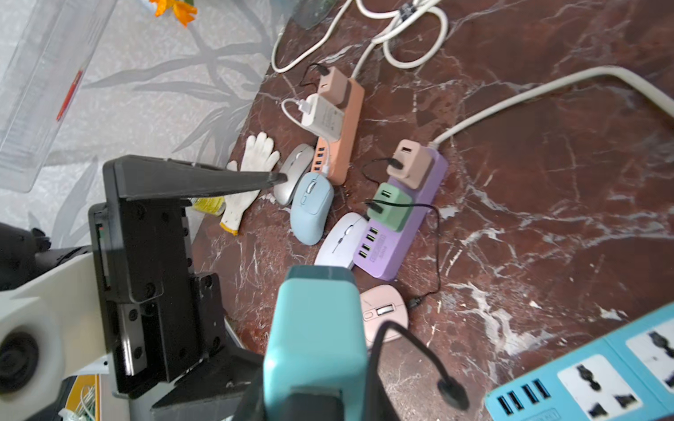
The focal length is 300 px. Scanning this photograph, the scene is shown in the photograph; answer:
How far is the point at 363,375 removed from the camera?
7.2 centimetres

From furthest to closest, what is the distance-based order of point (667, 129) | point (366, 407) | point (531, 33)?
point (531, 33) → point (667, 129) → point (366, 407)

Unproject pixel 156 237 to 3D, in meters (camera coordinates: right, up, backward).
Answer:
(-0.102, -0.014, -0.161)

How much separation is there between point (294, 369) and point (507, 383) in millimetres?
270

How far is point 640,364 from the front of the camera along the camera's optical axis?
228 millimetres

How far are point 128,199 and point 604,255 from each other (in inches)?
14.20

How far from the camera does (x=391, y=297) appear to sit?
358mm

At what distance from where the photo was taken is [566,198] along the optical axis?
0.995 ft

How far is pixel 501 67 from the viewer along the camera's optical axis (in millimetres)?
373

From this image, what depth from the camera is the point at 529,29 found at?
365 millimetres

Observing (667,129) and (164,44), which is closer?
(667,129)

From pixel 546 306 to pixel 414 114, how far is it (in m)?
0.26

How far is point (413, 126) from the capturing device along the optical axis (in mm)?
426

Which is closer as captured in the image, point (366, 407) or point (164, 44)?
point (366, 407)

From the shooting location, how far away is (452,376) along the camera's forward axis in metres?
0.32

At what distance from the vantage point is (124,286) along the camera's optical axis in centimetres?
14.4

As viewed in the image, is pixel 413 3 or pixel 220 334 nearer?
pixel 220 334

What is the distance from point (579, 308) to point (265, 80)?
0.69 m

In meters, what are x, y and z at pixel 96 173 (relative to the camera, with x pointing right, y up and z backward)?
(-0.512, 0.073, -0.595)

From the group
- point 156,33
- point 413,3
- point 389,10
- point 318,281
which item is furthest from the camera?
point 156,33

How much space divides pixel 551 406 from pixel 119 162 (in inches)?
13.22

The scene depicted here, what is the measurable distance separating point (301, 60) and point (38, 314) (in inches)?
24.81

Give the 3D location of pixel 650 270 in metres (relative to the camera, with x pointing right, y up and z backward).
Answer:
(0.246, -0.044, -0.259)
